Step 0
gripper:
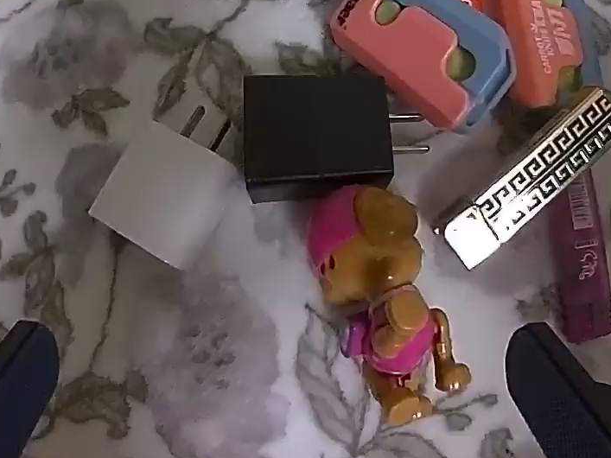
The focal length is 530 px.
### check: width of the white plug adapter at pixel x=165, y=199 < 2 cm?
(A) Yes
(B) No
(B)

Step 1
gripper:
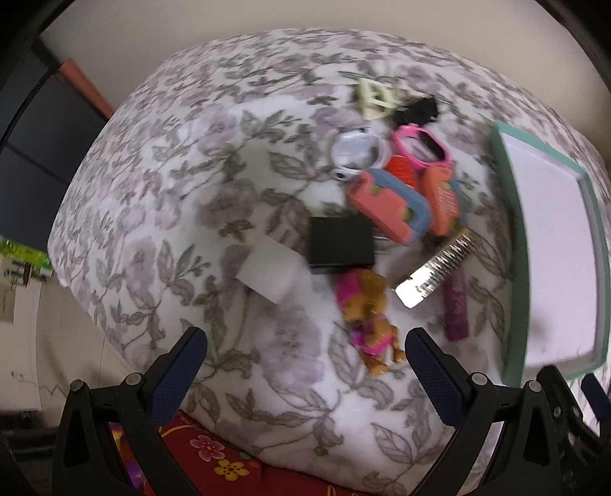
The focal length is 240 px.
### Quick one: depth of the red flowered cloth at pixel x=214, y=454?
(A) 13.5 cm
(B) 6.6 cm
(A)

